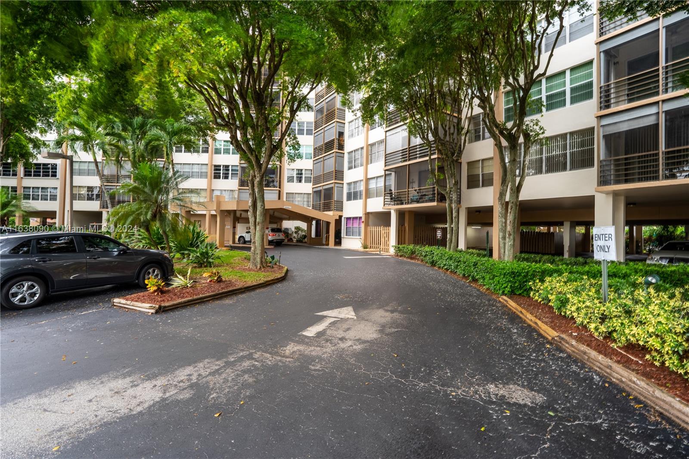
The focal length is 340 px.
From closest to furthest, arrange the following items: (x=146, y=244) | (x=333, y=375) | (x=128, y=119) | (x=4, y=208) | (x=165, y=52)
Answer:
(x=333, y=375) → (x=165, y=52) → (x=146, y=244) → (x=128, y=119) → (x=4, y=208)

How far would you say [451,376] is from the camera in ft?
13.6

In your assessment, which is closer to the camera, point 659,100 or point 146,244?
point 659,100

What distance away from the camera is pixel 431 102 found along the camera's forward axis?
15477mm

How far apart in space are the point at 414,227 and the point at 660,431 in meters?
21.3

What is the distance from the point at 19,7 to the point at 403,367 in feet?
23.6

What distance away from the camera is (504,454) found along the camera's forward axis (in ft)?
9.02

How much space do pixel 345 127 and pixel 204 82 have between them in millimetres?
22053

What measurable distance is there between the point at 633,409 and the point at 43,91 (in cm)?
2250

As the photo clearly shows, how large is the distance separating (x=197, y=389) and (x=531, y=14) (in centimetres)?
1193

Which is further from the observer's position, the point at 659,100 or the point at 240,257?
the point at 240,257

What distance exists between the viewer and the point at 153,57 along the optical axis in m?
7.21

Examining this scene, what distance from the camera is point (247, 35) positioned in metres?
9.58

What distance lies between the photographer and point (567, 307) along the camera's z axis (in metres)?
6.22

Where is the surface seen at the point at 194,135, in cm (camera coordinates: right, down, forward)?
(-1035, -651, 2334)

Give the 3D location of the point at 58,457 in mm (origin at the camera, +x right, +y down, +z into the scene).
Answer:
(-2242, 1790, 2645)

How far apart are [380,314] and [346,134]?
26.3 metres

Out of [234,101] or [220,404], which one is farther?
[234,101]

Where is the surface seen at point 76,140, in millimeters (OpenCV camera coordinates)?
(-16292, -5413, 20547)

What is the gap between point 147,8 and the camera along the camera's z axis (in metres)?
7.16

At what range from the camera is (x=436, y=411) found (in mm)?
3363

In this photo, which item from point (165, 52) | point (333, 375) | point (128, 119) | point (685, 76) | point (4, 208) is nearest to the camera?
point (333, 375)

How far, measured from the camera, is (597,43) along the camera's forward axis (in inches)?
504
